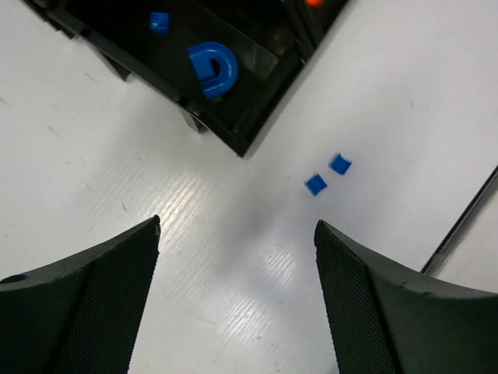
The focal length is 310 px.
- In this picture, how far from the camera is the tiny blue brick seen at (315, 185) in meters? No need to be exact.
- 0.30m
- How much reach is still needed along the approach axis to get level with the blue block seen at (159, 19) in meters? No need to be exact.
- 0.23m
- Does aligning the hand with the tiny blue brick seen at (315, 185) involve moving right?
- yes
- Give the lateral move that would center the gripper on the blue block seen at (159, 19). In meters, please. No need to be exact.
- left 0.08m
